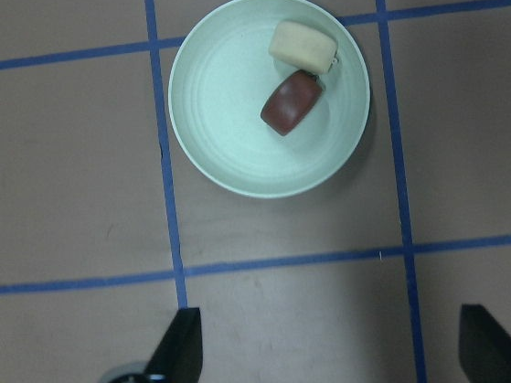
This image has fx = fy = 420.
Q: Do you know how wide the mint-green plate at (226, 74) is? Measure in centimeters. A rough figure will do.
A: about 20 centimeters
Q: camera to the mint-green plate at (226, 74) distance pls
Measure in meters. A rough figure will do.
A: about 0.44 meters
